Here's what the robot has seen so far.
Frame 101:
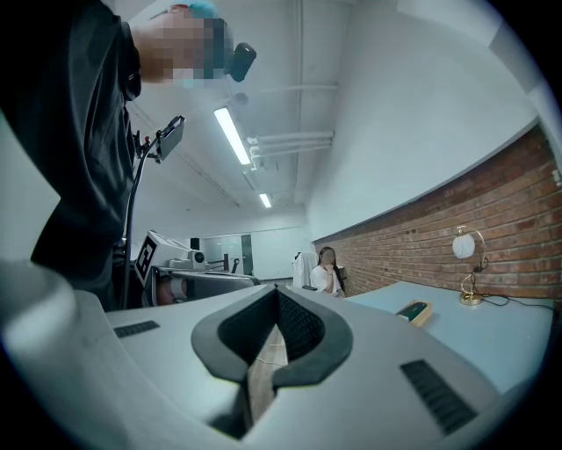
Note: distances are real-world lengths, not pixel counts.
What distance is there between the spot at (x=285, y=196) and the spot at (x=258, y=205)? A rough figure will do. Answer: 1.4 meters
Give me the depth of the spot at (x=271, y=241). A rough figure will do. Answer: 5.2 meters
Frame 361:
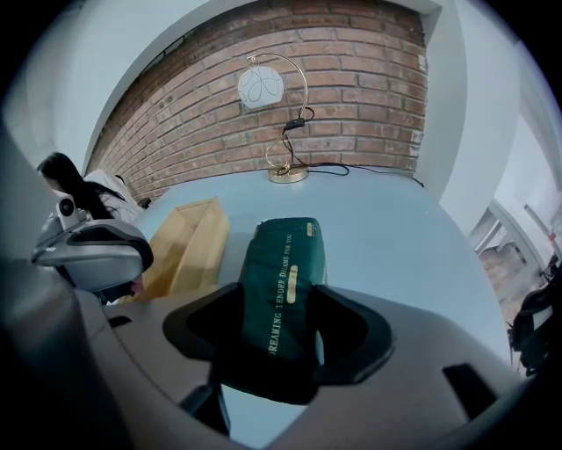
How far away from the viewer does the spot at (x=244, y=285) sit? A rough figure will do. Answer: 0.1 meters
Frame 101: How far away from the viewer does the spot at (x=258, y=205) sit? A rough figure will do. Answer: 5.6 meters
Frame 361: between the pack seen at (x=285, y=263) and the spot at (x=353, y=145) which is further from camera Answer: the spot at (x=353, y=145)
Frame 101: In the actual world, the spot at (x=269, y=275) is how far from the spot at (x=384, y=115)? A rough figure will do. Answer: 5.3 meters
